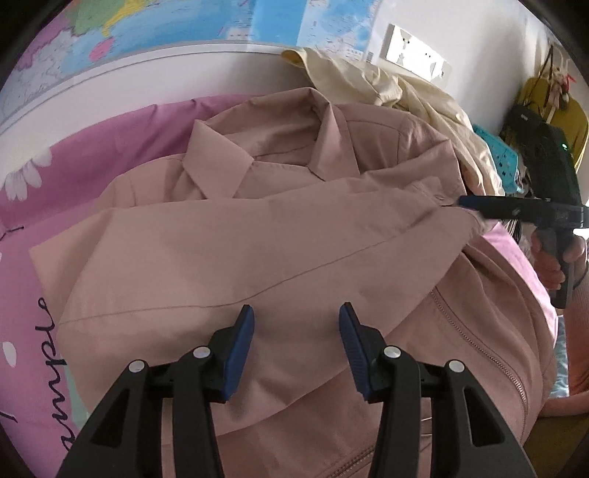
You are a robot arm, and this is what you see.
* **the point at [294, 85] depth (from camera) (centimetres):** 28.0
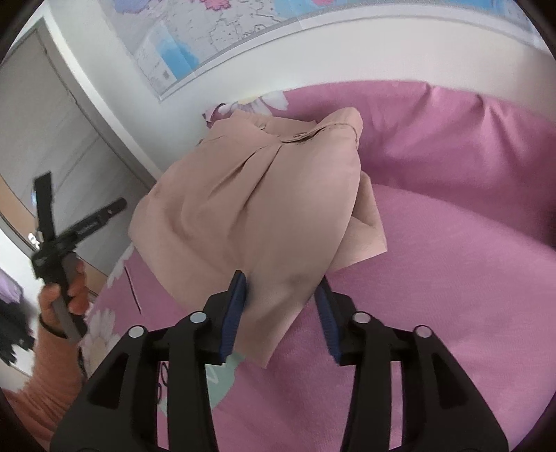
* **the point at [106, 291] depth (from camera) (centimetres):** 26.3
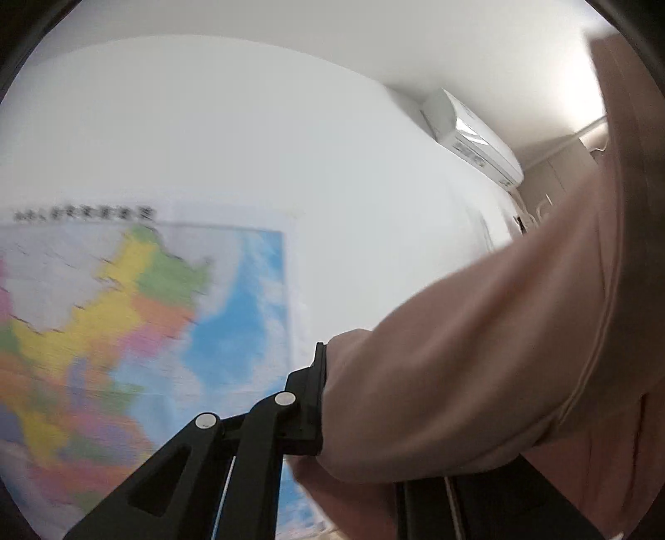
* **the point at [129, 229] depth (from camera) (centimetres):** 29.9
